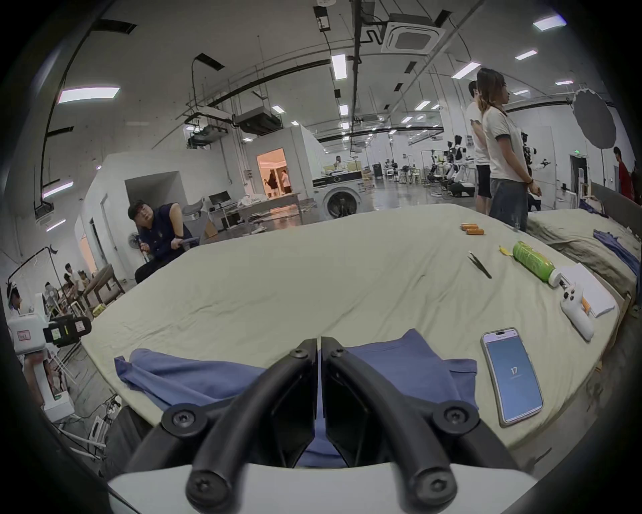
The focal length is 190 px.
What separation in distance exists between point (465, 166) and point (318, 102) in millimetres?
6838

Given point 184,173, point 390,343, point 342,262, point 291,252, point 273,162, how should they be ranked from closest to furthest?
1. point 390,343
2. point 342,262
3. point 291,252
4. point 184,173
5. point 273,162

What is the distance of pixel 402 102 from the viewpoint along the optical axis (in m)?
6.055

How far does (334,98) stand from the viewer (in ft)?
21.592

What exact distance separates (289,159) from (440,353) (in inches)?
292.49

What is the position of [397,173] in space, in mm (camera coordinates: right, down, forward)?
(3176, -3521, 7093)

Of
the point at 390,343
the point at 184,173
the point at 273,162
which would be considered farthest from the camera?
the point at 273,162

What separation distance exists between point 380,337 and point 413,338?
0.059 m

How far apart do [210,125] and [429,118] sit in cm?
869.3

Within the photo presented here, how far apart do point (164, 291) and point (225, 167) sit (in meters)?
7.071

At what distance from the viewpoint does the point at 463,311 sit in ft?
0.909

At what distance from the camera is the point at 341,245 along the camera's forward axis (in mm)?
720

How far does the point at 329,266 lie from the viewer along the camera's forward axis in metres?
0.579

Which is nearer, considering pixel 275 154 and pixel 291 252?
pixel 291 252

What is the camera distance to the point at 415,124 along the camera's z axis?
634.7 cm

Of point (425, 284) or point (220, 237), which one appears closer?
point (425, 284)

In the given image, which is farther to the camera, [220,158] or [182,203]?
[220,158]

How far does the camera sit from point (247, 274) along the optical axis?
650mm

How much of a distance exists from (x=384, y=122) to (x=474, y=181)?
507.2 cm

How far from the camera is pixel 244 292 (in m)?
0.530

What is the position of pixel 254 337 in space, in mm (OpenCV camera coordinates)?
(-136, 163, 352)

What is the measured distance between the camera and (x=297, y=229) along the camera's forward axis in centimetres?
111.7

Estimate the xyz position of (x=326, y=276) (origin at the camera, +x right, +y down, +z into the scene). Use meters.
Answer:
(0.014, 0.052, 0.524)
